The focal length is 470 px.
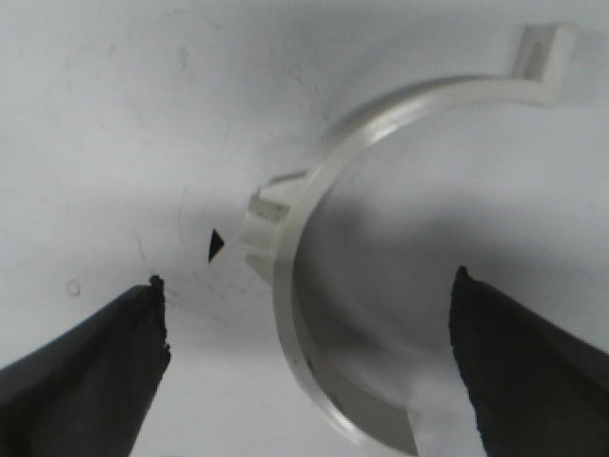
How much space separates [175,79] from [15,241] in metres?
0.078

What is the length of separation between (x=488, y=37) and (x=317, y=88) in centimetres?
5.3

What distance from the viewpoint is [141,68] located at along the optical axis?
0.145 m

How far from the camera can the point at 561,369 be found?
0.076 meters

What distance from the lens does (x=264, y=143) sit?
149mm

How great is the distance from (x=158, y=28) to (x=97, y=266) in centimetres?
8.1

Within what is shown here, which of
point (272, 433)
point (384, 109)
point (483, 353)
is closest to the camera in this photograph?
point (483, 353)

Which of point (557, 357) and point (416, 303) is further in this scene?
point (416, 303)

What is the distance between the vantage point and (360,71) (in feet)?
0.470

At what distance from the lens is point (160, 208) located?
155mm

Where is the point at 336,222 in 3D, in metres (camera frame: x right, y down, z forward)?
(0.010, 0.005, 0.154)

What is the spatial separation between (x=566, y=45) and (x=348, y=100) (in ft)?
0.216

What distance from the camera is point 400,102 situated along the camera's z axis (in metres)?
0.144

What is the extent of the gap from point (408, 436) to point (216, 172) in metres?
0.115

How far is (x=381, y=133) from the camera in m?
0.147

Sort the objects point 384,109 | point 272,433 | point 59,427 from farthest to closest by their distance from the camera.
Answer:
point 272,433
point 384,109
point 59,427

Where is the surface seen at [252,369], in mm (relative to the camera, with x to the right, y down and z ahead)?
(-19, 58, 168)

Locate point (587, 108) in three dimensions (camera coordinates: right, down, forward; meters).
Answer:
(0.087, -0.030, 0.144)

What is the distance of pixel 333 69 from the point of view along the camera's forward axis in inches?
5.65

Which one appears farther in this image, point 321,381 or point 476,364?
point 321,381

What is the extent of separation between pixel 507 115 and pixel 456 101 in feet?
0.062

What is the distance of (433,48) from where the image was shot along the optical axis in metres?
0.141

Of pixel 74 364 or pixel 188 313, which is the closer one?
pixel 74 364
